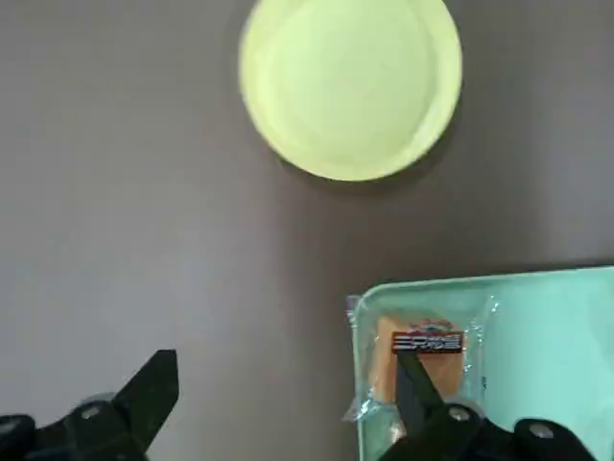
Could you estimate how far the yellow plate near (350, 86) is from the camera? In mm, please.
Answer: 329 mm from the camera.
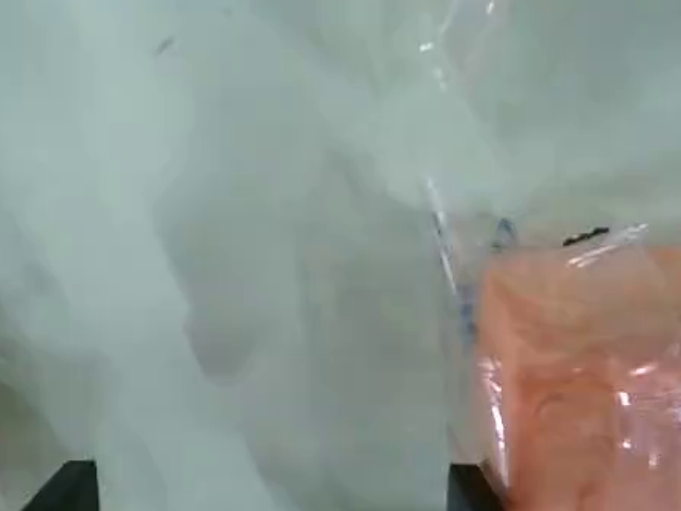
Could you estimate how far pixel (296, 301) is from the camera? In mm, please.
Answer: 161 mm from the camera.
